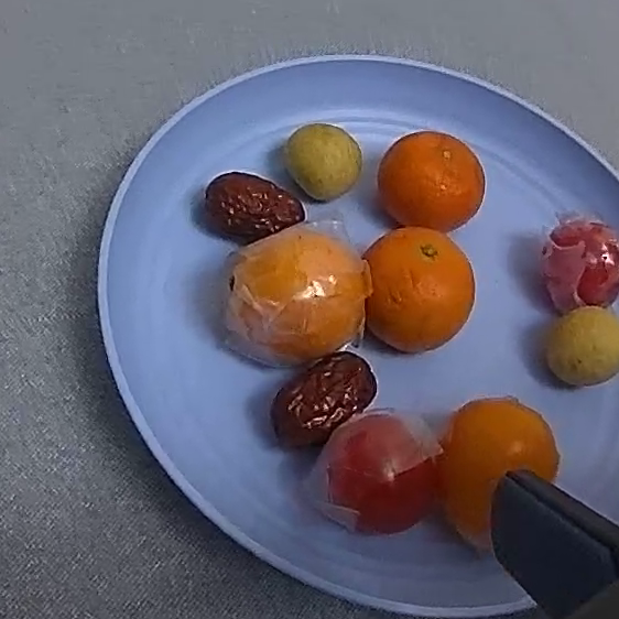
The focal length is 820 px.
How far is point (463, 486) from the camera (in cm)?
20.7
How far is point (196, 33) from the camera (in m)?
0.33
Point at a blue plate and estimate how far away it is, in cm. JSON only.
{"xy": [197, 399], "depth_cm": 23.7}
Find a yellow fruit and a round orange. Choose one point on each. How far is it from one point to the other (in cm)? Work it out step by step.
Yellow fruit: at (588, 339), depth ≈ 24.8 cm
Round orange: at (430, 175), depth ≈ 26.8 cm
Offset across the image ≈ 7.3 cm
Depth offset = 26.8 - 24.8 = 2.0 cm
Total distance = sqrt(offset across the image^2 + depth offset^2) = sqrt(7.3^2 + 2.0^2) = 7.6 cm
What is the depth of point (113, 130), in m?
0.29
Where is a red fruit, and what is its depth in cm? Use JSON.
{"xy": [583, 254], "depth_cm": 25.9}
